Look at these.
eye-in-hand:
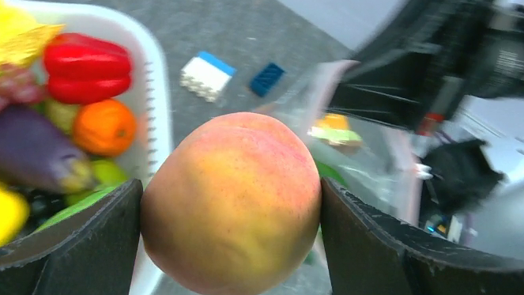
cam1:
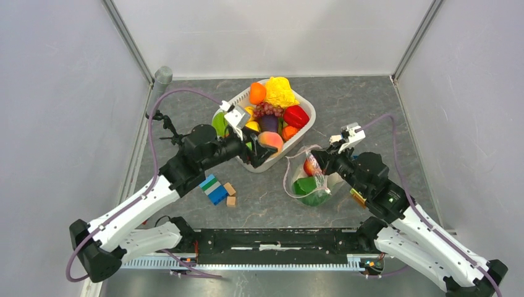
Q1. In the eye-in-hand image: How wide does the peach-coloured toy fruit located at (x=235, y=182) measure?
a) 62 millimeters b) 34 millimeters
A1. a

